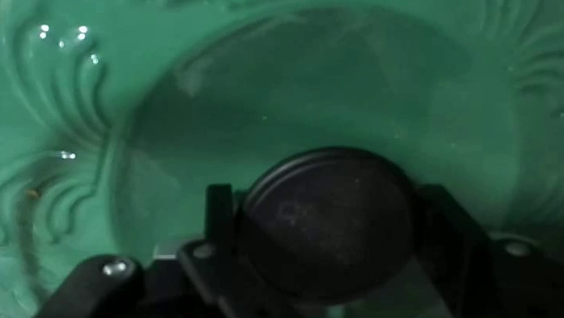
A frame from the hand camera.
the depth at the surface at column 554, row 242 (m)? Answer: 0.175 m
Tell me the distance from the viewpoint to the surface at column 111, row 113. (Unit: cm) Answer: 14.0 cm
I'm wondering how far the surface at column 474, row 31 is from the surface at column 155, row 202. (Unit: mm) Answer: 92 mm
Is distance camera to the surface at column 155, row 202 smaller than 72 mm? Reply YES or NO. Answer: NO
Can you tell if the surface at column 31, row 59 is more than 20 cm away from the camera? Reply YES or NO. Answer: NO
